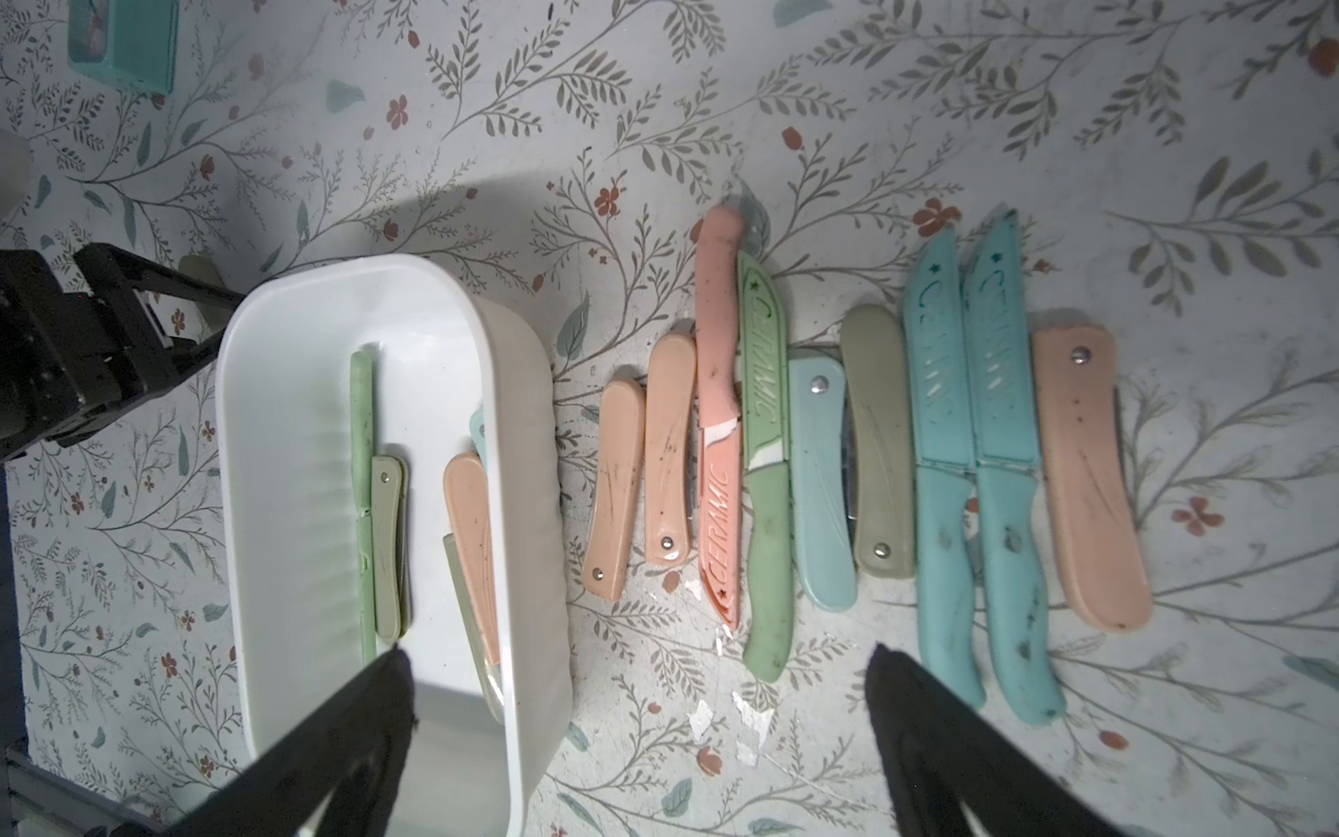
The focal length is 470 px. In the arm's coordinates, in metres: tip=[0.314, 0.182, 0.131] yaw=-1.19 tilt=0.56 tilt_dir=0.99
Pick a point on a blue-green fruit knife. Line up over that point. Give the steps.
Blue-green fruit knife: at (992, 289)
Where the gripper would land: (742, 533)
Offset right in the image ~ 0.089 m
Offset up in the image ~ 0.091 m
Image right, in the arm's axes = (cos(yaw), sin(yaw)) = (cos(-1.19), sin(-1.19)) = (0.372, -0.928)
Image up, in the arm's axes = (-sin(yaw), cos(yaw)) = (0.928, 0.372)
Move = offset right * image right + offset up * image up = 0.089 * (0.372, -0.928) + 0.091 * (0.928, 0.372) = (0.118, -0.049) m
New position = tip + move = (0.314, 0.182) + (0.118, -0.049) = (0.432, 0.133) m
Distance to move = sqrt(0.118**2 + (-0.049)**2) = 0.128 m
Already lined up (within 0.02 m)? 0.128 >= 0.02, so no
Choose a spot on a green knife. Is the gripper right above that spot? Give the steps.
Green knife: at (760, 303)
Where the gripper would land: (742, 533)
Offset right in the image ~ 0.007 m
Offset up in the image ~ 0.092 m
Image right, in the arm's axes = (cos(yaw), sin(yaw)) = (cos(-1.19), sin(-1.19)) = (0.372, -0.928)
Image up, in the arm's axes = (-sin(yaw), cos(yaw)) = (0.928, 0.372)
Move = offset right * image right + offset up * image up = 0.007 * (0.372, -0.928) + 0.092 * (0.928, 0.372) = (0.088, 0.028) m
New position = tip + move = (0.314, 0.182) + (0.088, 0.028) = (0.402, 0.210) m
Distance to move = sqrt(0.088**2 + 0.028**2) = 0.092 m
Lined up (within 0.02 m)? 0.092 >= 0.02, so no
